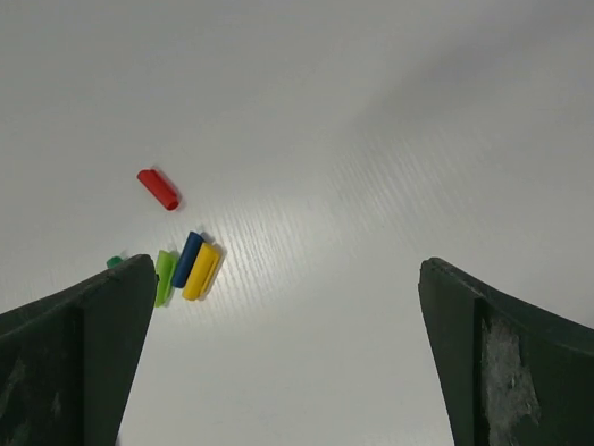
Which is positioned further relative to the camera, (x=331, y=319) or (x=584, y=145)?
(x=331, y=319)

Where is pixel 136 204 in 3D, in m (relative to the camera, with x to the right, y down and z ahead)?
(-0.129, -0.015, 0.360)

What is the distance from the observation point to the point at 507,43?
0.837ft

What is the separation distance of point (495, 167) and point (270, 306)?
0.542 ft

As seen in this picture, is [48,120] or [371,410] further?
[48,120]

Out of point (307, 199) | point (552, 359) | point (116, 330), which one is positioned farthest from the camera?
point (307, 199)

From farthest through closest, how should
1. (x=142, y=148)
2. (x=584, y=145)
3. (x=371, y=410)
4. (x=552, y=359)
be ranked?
(x=142, y=148)
(x=371, y=410)
(x=584, y=145)
(x=552, y=359)

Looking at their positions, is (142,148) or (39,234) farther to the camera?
(39,234)

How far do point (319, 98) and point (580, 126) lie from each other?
0.515ft

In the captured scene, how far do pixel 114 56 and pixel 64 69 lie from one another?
0.209ft

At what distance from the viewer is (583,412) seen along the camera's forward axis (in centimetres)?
6.1

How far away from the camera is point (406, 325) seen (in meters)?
0.263

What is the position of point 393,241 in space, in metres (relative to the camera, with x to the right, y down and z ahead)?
(0.059, 0.011, 0.272)

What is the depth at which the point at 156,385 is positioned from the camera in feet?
1.093

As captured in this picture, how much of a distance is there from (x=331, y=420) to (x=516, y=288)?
0.443 feet

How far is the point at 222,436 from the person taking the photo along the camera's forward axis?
30.6 centimetres

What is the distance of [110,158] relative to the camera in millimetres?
378

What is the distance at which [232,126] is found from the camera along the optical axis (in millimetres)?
330

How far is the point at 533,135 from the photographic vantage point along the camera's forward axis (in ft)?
0.804

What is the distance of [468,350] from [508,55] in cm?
21.5

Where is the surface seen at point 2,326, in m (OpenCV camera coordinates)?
(-0.059, 0.021, 0.091)

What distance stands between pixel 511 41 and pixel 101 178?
1.065 feet

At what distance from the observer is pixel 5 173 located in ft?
1.429
